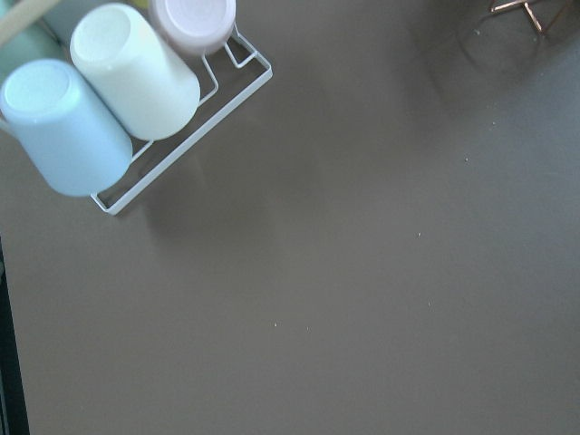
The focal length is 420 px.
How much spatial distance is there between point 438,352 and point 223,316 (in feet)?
0.655

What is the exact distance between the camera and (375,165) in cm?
42.5

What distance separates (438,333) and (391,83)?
0.839 ft

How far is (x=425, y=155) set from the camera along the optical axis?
42.4cm

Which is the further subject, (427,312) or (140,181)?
(140,181)

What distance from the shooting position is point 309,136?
437 millimetres

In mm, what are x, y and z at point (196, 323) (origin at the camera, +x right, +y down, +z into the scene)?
(-89, 98, 400)

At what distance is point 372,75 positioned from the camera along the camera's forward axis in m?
0.449

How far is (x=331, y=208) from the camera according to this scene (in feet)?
1.369

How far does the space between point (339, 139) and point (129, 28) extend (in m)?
0.221

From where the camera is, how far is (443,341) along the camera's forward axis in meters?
0.382

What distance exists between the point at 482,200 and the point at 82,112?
35.7 cm

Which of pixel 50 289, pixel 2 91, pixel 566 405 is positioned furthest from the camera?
pixel 50 289

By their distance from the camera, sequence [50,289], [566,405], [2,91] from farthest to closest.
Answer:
[50,289]
[566,405]
[2,91]

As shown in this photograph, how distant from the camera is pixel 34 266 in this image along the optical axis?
0.423 m

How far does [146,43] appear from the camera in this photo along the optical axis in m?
0.298

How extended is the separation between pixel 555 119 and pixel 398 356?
0.286 m

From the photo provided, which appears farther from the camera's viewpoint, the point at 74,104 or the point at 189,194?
the point at 189,194

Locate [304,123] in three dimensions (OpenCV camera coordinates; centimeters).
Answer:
(1.5, -10.1, 44.1)

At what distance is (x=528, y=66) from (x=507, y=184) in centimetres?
13.5

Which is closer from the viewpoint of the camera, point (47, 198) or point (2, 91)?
point (2, 91)

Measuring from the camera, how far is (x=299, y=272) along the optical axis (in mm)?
405

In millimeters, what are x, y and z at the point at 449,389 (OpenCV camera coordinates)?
(140, 150, 372)
